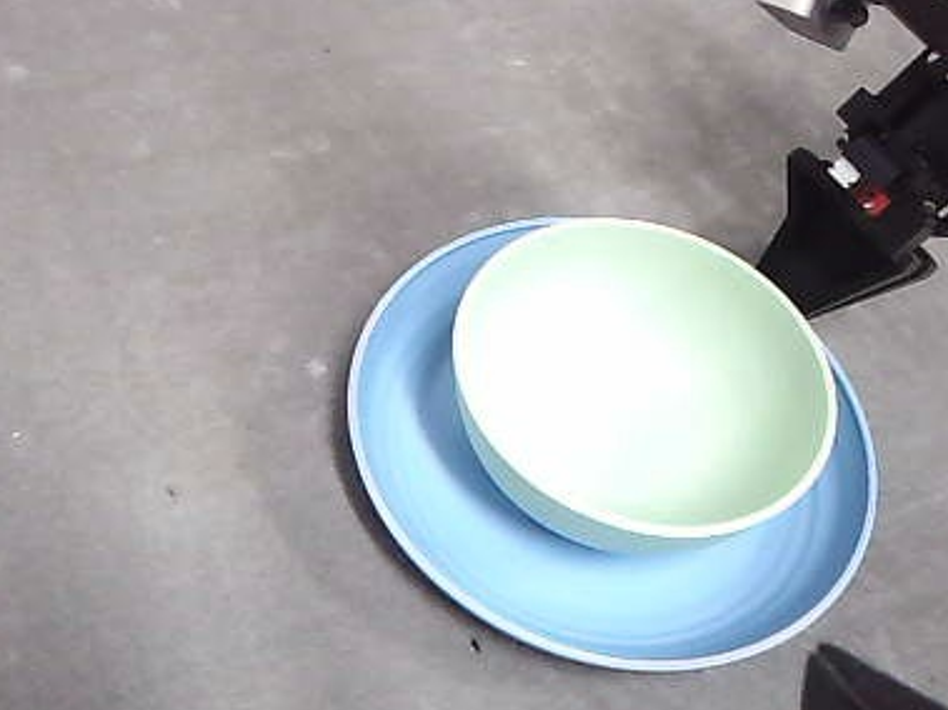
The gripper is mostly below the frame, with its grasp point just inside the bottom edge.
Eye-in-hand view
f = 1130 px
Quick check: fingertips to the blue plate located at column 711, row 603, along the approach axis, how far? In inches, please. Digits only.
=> 10
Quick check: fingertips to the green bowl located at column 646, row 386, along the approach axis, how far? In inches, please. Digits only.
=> 13
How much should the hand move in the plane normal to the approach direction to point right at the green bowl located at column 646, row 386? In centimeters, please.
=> right 10 and down 8
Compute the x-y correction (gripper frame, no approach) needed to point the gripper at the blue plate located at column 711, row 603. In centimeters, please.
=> right 11 and down 14
